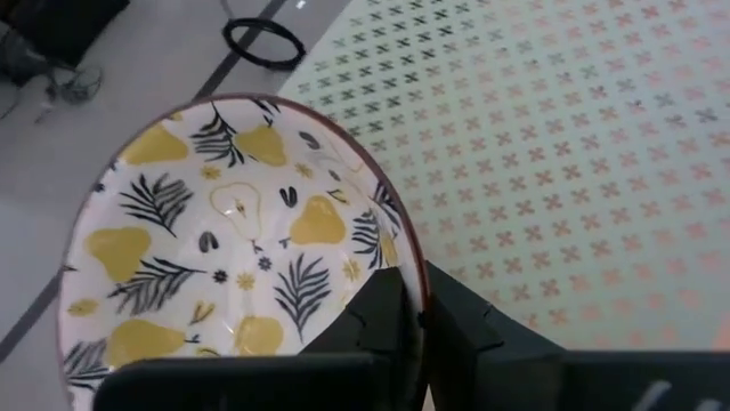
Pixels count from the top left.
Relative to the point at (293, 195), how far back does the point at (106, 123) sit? 56.0 inches
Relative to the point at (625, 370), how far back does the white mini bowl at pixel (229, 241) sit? 4.7 inches
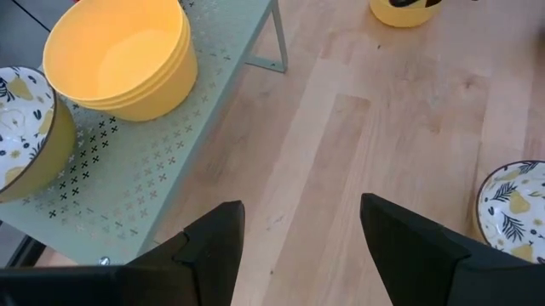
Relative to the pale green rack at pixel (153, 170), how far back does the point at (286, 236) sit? 3.9 inches
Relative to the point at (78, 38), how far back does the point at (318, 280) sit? 2.8 inches
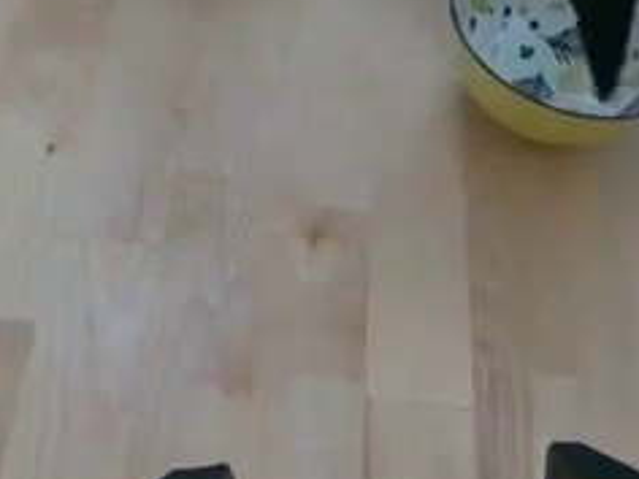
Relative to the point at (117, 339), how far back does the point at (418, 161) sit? 3.2 inches
